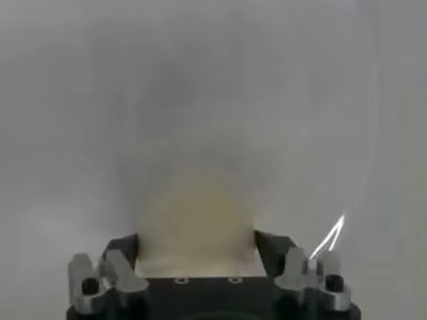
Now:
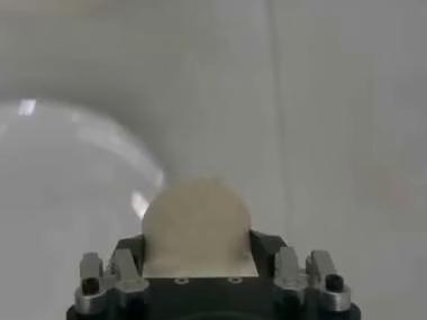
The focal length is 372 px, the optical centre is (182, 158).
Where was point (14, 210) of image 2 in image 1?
[97, 35]
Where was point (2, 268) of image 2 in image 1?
[89, 136]
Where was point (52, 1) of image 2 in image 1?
out of view
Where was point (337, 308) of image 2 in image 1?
on the gripper
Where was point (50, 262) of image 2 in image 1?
[163, 127]
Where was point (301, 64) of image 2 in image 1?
out of view
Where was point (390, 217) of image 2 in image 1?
out of view
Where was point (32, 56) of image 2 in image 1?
out of view
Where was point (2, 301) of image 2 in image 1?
[95, 190]
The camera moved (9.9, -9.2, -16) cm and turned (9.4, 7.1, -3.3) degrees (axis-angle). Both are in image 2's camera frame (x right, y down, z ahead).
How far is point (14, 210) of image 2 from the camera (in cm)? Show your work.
Same point in image 1: (97, 35)
Lens distortion: small
Without the rotation = (97, 35) rotated by (-9.4, -7.1, 3.3) degrees = (57, 91)
Parallax in y = 91 - 210 = -119 px
Pixels from centre = 91 - 158 = -67 px
Depth = (focal length * move down - pixels from centre * move ahead) / parallax = (372 * (-9.2) - (-67) * (-16)) / (-119) = (-3422.4 - 1072) / (-119) = -4494.4 / (-119) = 37.8 cm
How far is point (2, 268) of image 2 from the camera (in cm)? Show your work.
Same point in image 1: (89, 136)
Lens distortion: small
Without the rotation = (89, 136) rotated by (-9.4, -7.1, 3.3) degrees = (38, 191)
Parallax in y = 191 - 268 = -77 px
Pixels from centre = 191 - 158 = 33 px
Depth = (focal length * move down - pixels from centre * move ahead) / parallax = (372 * (-9.2) - 33 * (-16)) / (-77) = (-3422.4 - (-528)) / (-77) = -2894.4 / (-77) = 37.6 cm
